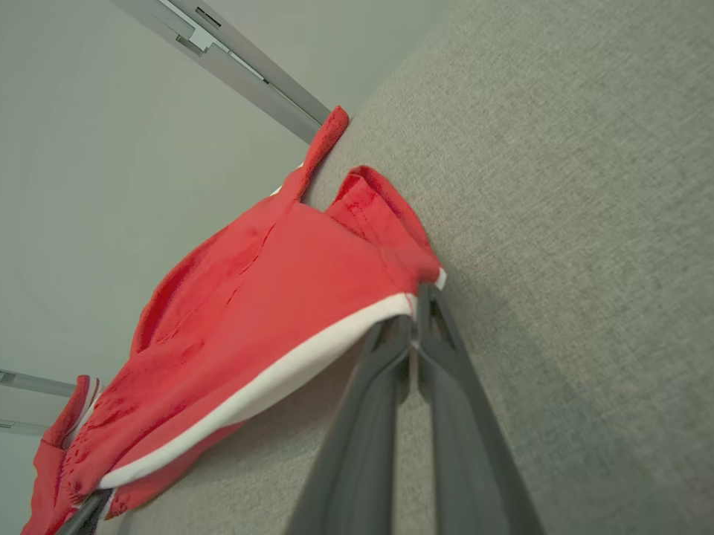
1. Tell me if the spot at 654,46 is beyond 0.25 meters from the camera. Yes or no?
no
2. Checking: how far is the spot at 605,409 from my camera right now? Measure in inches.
The spot at 605,409 sits about 3.4 inches away.
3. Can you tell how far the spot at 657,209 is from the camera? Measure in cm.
Its depth is about 9.2 centimeters.
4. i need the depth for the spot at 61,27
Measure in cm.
The camera is 48.1 centimeters from the spot at 61,27.
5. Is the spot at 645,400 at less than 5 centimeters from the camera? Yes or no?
no
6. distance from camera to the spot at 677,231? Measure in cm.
8.7 centimeters, roughly.
